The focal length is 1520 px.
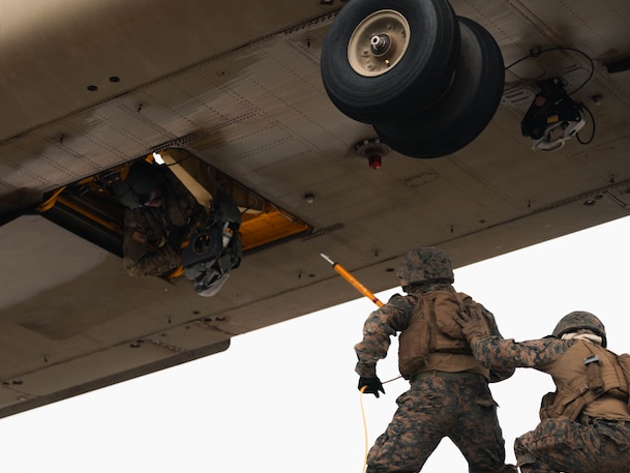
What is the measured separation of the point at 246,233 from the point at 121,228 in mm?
1120

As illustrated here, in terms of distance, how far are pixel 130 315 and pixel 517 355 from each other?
667cm

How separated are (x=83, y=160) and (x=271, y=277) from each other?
2942 mm

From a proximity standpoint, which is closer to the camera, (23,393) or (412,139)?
(412,139)

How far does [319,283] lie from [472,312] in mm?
5137

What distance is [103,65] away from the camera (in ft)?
33.9

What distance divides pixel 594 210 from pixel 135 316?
4.54 metres

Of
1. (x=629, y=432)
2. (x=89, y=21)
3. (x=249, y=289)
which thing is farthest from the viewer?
(x=249, y=289)

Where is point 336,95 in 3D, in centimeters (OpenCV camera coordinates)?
(13, -82, 892)

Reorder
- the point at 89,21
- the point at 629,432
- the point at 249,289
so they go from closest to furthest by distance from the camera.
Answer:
the point at 629,432 → the point at 89,21 → the point at 249,289

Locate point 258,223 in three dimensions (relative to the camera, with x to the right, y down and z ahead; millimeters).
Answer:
(-500, -118, 13356)

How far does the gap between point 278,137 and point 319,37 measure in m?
1.54

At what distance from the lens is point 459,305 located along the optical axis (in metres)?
9.10

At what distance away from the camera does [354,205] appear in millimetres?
12675

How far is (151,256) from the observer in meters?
12.8

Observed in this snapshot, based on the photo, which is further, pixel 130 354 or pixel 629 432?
pixel 130 354

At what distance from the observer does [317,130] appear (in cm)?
1149

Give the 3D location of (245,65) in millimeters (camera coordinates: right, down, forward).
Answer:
(-475, -1170, 10424)

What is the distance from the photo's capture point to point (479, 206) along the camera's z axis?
41.6 feet

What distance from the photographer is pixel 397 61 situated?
8.69 m

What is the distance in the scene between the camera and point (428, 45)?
852 cm

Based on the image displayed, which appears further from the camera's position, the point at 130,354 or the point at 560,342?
the point at 130,354

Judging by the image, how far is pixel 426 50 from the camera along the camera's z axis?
28.0ft
